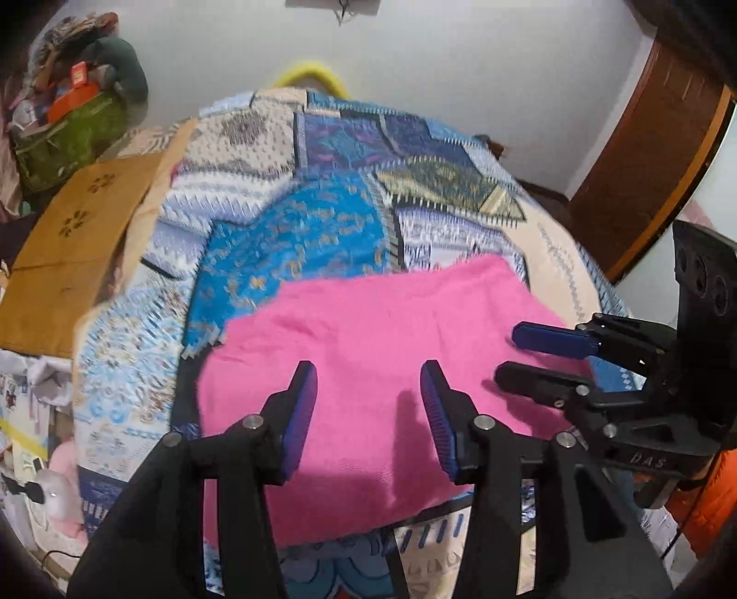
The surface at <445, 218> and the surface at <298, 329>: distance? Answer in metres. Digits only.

0.223

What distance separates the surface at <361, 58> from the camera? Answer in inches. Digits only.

39.1

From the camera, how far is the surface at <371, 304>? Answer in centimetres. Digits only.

19.5

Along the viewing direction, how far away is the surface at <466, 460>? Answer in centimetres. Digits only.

6.4

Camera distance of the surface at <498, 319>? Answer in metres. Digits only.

0.200

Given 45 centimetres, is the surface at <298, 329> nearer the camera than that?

Yes

